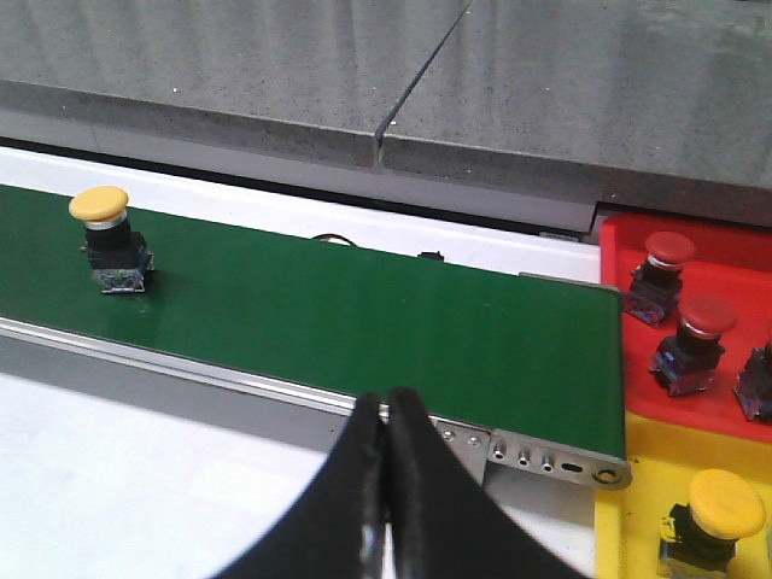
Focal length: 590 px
Please estimate how far the yellow domed button near (727, 507) lies ahead of the gripper tips along its pointing axis.
Answer: 153 millimetres
What planar nudge makes the fingers point straight at the yellow domed button near (727, 507)?
Answer: right by 176 millimetres, down by 151 millimetres
Sideways distance, fingertips to the red button near (708, 314)?
Answer: right by 223 millimetres
How far must I push the gripper forward so the fingertips line up with the red button near (708, 314)?
Answer: 287 millimetres
